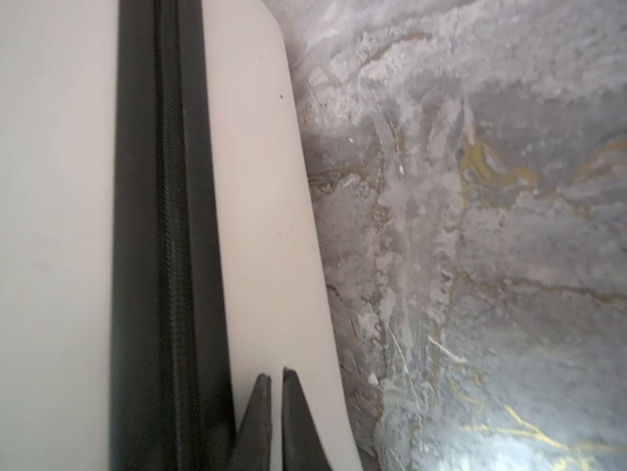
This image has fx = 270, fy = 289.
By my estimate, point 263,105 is 0.143 meters from the camera.
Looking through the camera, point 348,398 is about 0.174 meters away.
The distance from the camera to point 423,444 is 0.148 meters.
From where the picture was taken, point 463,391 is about 0.138 meters away.
